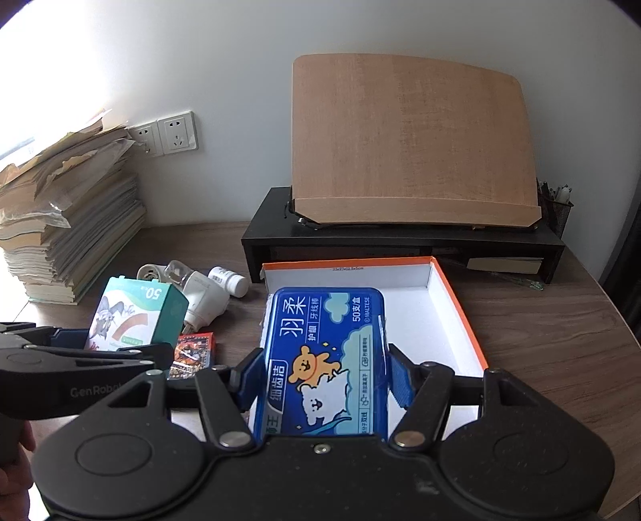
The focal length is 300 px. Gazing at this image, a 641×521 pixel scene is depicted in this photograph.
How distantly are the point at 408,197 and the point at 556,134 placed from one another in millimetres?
425

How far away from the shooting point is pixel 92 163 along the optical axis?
0.39 metres

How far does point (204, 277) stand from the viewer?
361 mm

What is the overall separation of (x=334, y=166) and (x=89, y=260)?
0.47 m

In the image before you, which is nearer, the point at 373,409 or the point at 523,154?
the point at 373,409

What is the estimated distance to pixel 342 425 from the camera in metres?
0.10

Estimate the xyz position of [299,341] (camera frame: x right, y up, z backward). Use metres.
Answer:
(-0.010, -0.026, -0.127)

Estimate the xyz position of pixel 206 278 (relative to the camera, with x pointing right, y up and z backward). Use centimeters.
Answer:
(-14.8, 0.3, -36.3)

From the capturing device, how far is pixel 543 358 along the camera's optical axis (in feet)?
0.95

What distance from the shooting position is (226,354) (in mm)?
332

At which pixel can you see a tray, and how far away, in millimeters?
(460, 312), 302 millimeters

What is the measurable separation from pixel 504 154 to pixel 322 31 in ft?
1.21

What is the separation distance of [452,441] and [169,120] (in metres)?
0.65

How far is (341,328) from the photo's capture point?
129mm

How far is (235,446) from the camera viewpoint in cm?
5.3

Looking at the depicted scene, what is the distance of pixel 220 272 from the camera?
1.342ft

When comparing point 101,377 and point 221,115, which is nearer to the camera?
point 101,377

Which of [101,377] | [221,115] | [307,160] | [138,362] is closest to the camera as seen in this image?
[101,377]

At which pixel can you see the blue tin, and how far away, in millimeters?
(324,360), 121 millimeters

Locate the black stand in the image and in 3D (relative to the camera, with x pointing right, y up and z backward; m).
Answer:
(401, 245), at (0.102, 0.047, -0.377)
